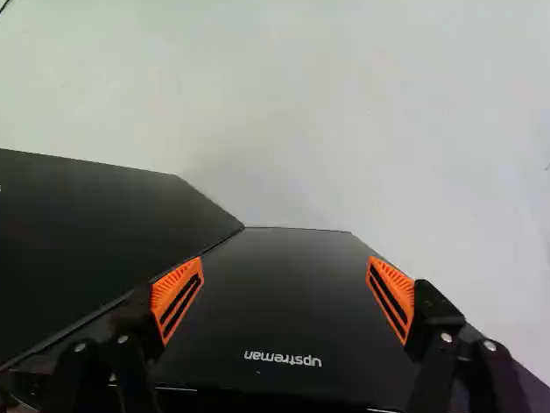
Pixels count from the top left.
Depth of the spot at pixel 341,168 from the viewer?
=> 868 millimetres
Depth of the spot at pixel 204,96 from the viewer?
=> 939 millimetres
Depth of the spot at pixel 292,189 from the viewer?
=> 899 millimetres
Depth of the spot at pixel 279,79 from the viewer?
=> 889 millimetres
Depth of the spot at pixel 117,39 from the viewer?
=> 986 millimetres
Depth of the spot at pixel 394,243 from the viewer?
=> 849 millimetres
